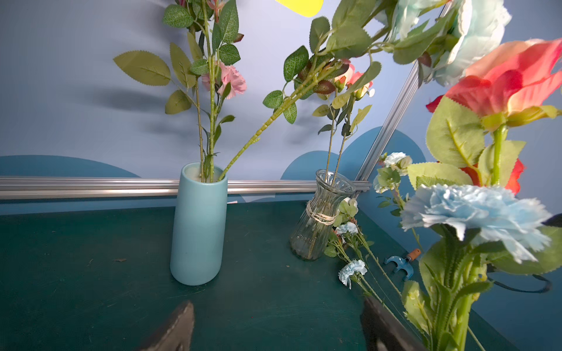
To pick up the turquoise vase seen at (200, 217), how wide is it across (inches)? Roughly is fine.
3
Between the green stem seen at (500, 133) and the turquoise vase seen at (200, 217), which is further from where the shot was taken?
turquoise vase
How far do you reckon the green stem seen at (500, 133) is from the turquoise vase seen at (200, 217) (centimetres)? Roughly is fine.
34
